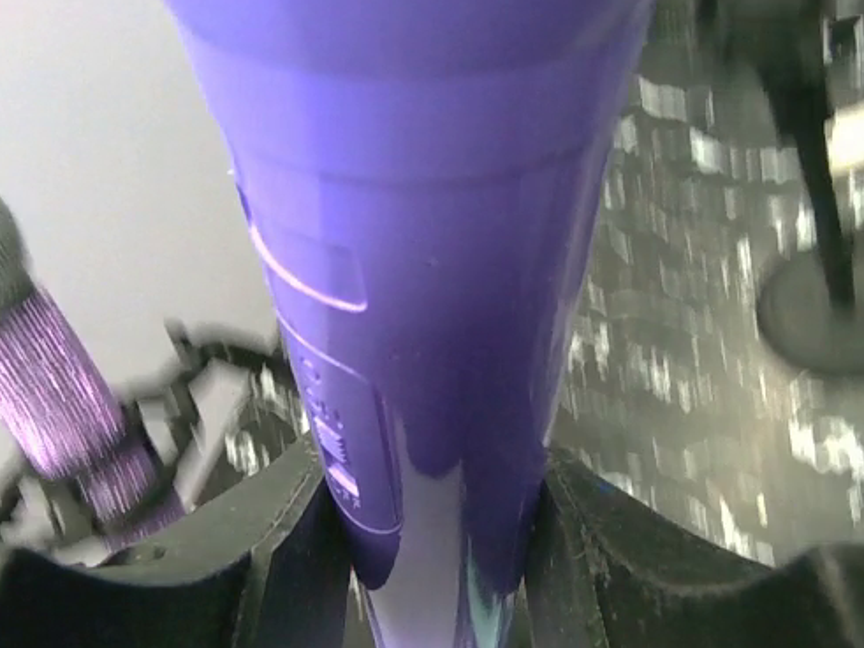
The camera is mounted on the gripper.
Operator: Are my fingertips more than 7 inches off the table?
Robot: yes
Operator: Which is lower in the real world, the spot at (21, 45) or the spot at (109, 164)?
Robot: the spot at (109, 164)
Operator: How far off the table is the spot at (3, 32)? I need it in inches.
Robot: 13.5 inches
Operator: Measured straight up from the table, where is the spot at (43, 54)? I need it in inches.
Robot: 12.4 inches
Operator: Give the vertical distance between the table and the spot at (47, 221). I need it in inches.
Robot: 10.3 inches
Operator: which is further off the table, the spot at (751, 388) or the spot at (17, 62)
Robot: the spot at (17, 62)
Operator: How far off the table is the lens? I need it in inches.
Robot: 21.6 inches
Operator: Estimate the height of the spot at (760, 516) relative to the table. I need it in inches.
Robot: 0.0 inches
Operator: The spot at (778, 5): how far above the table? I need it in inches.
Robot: 13.1 inches
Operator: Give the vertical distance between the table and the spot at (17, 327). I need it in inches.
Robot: 16.2 inches
